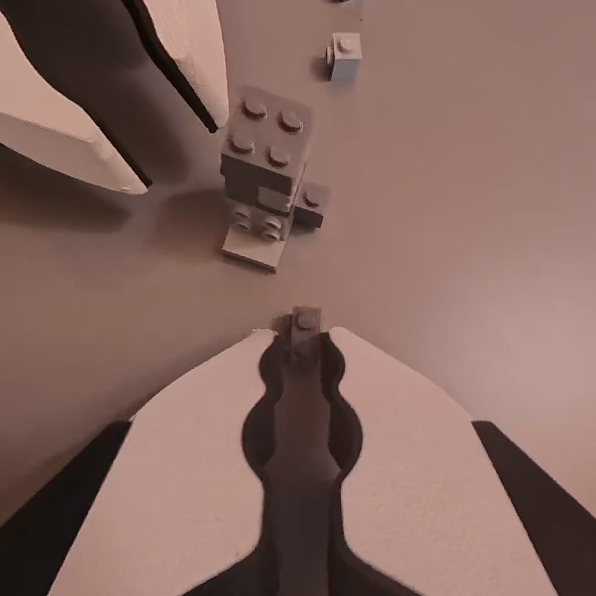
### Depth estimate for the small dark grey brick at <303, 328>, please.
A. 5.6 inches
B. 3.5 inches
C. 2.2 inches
A

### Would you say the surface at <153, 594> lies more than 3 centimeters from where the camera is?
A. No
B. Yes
B

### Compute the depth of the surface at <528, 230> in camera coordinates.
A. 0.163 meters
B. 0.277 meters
A

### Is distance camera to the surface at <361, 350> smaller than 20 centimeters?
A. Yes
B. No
A

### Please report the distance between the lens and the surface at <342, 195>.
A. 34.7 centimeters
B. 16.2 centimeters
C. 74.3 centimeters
B

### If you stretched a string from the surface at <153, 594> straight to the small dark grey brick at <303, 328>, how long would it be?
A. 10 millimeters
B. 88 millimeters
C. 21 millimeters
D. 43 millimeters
B

